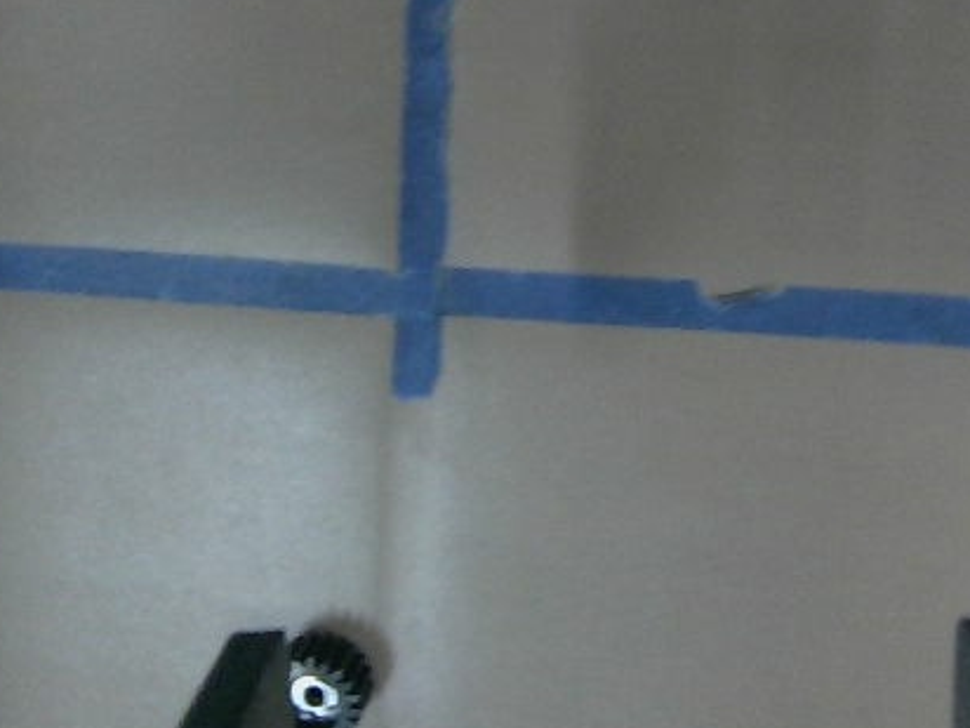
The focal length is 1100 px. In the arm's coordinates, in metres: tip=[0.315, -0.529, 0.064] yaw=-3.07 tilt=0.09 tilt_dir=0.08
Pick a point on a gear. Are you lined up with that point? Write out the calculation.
Gear: pixel (328, 667)
Spot straight below the gripper: (623, 502)
Error right in the image ~ -0.063 m
Error up in the image ~ -0.037 m
Image right, in the arm's axes = (cos(yaw), sin(yaw)) = (cos(-3.07), sin(-3.07)) = (-0.997, -0.072)
Image up, in the arm's axes = (-sin(yaw), cos(yaw)) = (0.072, -0.997)
Move = error right * image right + error up * image up = -0.063 * (-0.997, -0.072) + (-0.037) * (0.072, -0.997) = (0.060, 0.041) m
Target = tip + move = (0.315, -0.529) + (0.060, 0.041) = (0.375, -0.488) m
Distance to move = sqrt(0.060**2 + 0.041**2) = 0.073 m
Lined up (within 0.02 m)? 0.073 >= 0.02, so no
